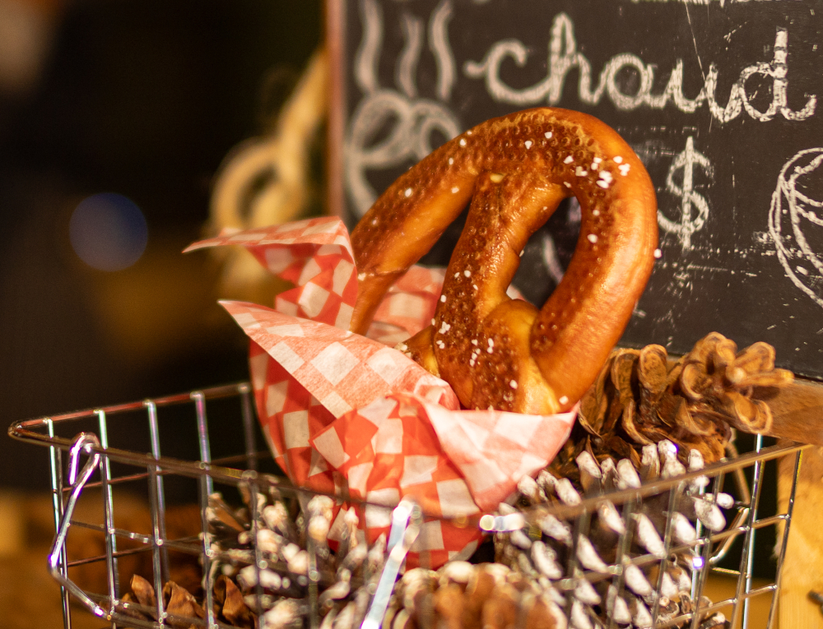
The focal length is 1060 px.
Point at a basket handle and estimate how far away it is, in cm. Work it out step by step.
Location: (65, 523)
Opposite edges: (70, 590), (81, 432)
Size in pixels = √((81 − 70)² + (590 − 432)²) = 158 px
Actual size ≈ 6.8 cm
Distance = focal length × actual size / size in pixels = 1060 × 6.8 / 158 = 45.6 cm
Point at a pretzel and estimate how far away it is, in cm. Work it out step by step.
Location: (495, 243)
Opposite edges: (453, 389), (584, 115)
Size in pixels = √((584 − 453)² + (389 − 115)²) = 304 px
Actual size ≈ 13.9 cm
Distance = focal length × actual size / size in pixels = 1060 × 13.9 / 304 = 48.5 cm
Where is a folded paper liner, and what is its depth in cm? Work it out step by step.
Location: (374, 395)
Opposite edges: (229, 233), (479, 539)
Size in pixels = √((479 − 229)² + (539 − 233)²) = 395 px
Actual size ≈ 17.9 cm
Distance = focal length × actual size / size in pixels = 1060 × 17.9 / 395 = 48.0 cm
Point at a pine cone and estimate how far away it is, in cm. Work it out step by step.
Location: (676, 401)
Opposite edges: (557, 457), (789, 372)
Size in pixels = √((789 − 557)² + (457 − 372)²) = 247 px
Actual size ≈ 10.9 cm
Distance = focal length × actual size / size in pixels = 1060 × 10.9 / 247 = 46.8 cm
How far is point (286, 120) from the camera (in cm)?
73.7
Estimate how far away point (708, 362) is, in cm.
46.2
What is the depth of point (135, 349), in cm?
73.7
